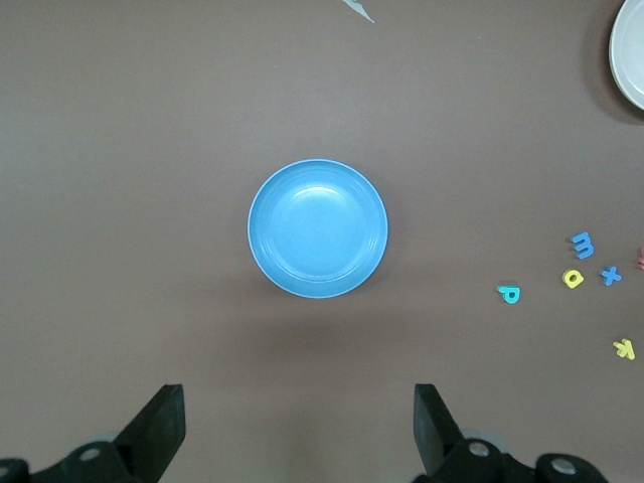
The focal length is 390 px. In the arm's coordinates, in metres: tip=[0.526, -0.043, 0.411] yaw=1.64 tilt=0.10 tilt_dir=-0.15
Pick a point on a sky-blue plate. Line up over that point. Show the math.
Sky-blue plate: at (319, 227)
Spot straight below the gripper: (323, 237)
Error right in the image ~ -0.006 m
Error up in the image ~ 0.014 m
Image right, in the arm's axes = (cos(yaw), sin(yaw)) = (cos(1.64), sin(1.64)) = (-0.069, 0.998)
Image up, in the arm's axes = (-sin(yaw), cos(yaw)) = (-0.998, -0.069)
Move = error right * image right + error up * image up = -0.006 * (-0.069, 0.998) + 0.014 * (-0.998, -0.069) = (-0.014, -0.007) m
Goal = tip + move = (0.526, -0.043) + (-0.014, -0.007) = (0.512, -0.050) m
Distance to move = sqrt((-0.014)**2 + (-0.007)**2) = 0.016 m
Lined up to begin with (within 0.02 m)? 0.016 < 0.02, so yes
